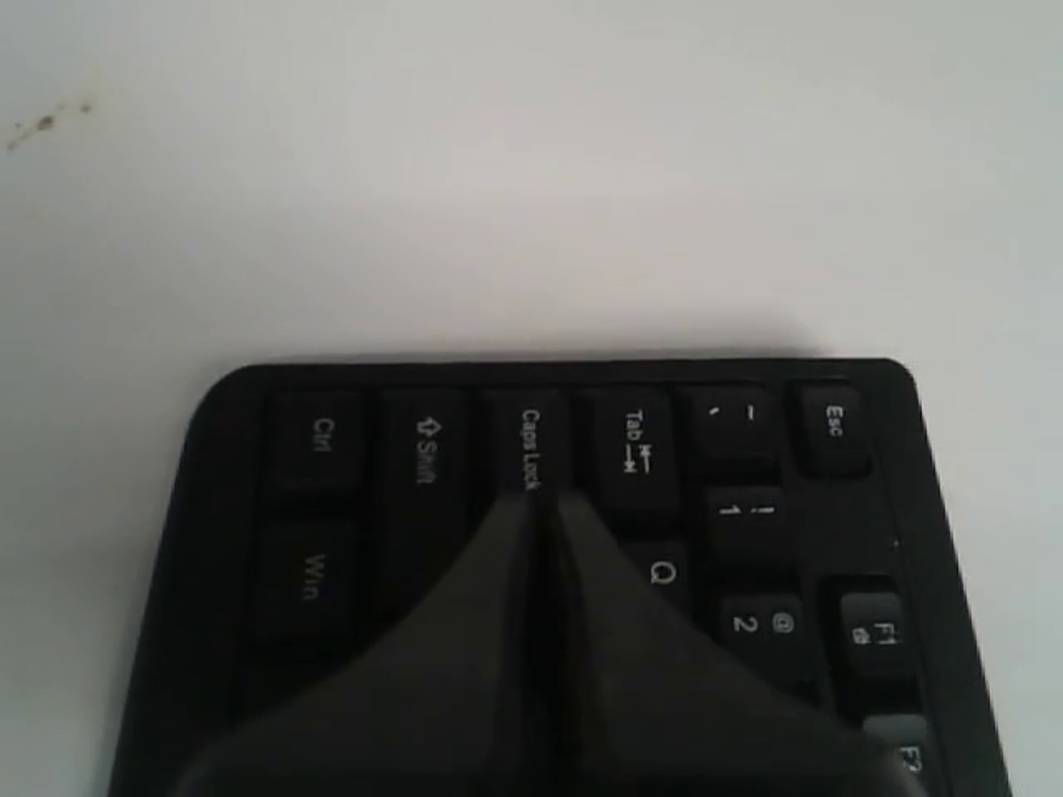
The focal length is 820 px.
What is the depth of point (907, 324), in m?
0.189
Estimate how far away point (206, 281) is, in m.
0.178
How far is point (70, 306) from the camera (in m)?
0.173
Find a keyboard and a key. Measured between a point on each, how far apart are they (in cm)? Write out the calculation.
Keyboard: at (766, 488), depth ≈ 14.8 cm
Key: at (422, 490), depth ≈ 14.5 cm
Gap in the image plane ≈ 6.2 cm
Depth gap = 14.8 - 14.5 = 0.3 cm
Distance = √(gap in the image plane² + depth gap²) = √(6.2² + 0.3²) = 6.2 cm
